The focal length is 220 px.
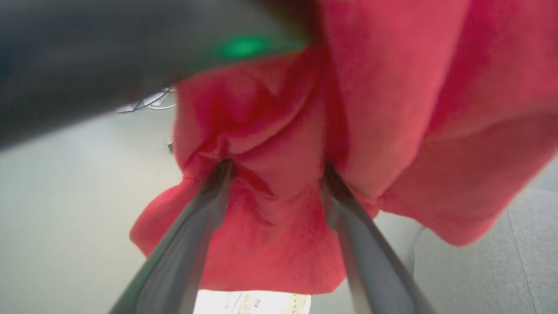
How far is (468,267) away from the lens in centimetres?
28.3

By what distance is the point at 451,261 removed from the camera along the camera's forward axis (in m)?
0.322

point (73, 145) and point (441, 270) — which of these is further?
point (73, 145)

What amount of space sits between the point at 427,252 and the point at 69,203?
1.045 m

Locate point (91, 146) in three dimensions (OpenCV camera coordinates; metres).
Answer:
(-0.810, -0.038, 0.904)

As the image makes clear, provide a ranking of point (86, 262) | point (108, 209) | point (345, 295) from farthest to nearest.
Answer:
point (108, 209) > point (86, 262) > point (345, 295)

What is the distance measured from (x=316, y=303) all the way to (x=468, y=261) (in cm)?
33.4

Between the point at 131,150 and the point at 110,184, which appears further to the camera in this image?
the point at 131,150

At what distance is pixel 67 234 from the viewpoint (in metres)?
0.617

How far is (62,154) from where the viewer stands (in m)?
0.877

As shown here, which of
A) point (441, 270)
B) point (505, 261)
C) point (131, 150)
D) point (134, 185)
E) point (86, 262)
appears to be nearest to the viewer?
point (505, 261)

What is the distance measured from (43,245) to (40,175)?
14.31 inches

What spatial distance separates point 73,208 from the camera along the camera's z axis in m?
0.683

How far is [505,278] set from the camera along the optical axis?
0.768 feet

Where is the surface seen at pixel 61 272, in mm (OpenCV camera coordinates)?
(-584, 318, 538)

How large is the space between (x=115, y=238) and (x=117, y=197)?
0.161 metres

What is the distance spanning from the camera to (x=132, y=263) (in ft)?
1.827

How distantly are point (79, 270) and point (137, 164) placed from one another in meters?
0.394

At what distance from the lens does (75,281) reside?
1.713 feet

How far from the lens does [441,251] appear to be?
0.359 metres

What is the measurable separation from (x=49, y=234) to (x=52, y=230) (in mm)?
13

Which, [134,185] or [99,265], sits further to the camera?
[134,185]

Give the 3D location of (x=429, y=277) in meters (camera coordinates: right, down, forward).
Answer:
(0.269, 0.216, 0.363)
